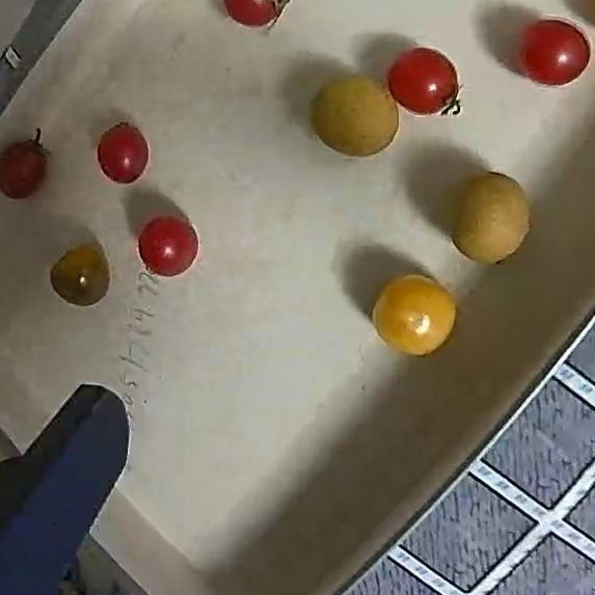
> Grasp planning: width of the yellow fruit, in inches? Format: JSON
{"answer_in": 1.0}
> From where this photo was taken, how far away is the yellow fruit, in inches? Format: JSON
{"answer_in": 7.2}
